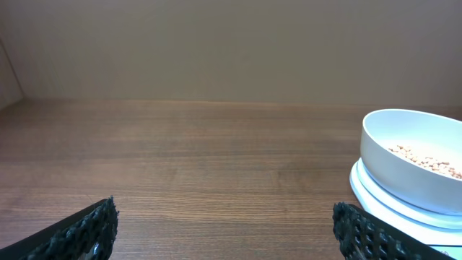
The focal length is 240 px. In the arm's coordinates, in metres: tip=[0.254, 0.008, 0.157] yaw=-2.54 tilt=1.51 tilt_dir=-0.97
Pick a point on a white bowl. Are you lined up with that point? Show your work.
White bowl: pixel (426, 131)
Going straight down, the gripper lands: below the picture
Offset right in the picture ≈ 0.291 m
Offset up in the picture ≈ 0.235 m
Picture right, in the arm's axes = (cos(yaw), sin(yaw)) = (cos(-2.54), sin(-2.54)) = (-0.824, -0.566)
Picture up, in the arm's axes = (-sin(yaw), cos(yaw)) = (0.566, -0.824)
Move = offset right × picture right + offset up × picture up = 0.291 × (-0.824, -0.566) + 0.235 × (0.566, -0.824) = (-0.107, -0.358) m
Goal = tip + move = (0.254, 0.008) + (-0.107, -0.358) = (0.147, -0.350) m
Distance to move = √((-0.107)² + (-0.358)²) = 0.374 m
Lined up (within 0.02 m)? 0.374 ≥ 0.02, so no
